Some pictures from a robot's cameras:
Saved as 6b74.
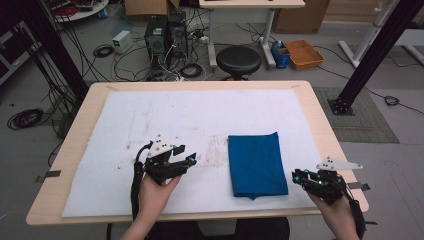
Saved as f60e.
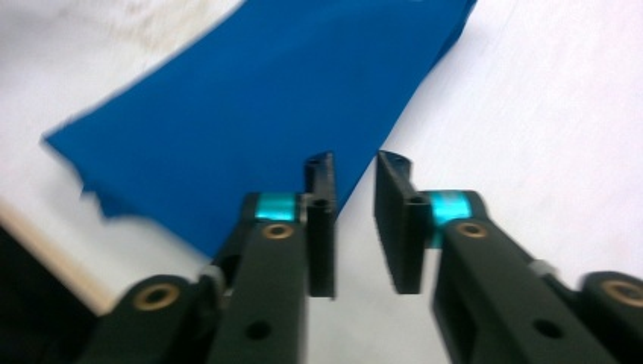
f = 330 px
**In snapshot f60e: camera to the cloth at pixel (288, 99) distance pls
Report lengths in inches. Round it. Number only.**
8

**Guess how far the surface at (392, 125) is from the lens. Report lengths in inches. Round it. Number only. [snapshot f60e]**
7

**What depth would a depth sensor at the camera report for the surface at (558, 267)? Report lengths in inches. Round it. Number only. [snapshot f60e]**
5

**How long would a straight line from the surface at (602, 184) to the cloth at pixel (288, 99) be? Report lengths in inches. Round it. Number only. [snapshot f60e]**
7

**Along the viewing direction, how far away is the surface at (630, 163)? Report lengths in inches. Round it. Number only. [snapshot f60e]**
6

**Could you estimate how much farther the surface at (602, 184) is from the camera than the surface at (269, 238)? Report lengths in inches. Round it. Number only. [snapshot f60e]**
3

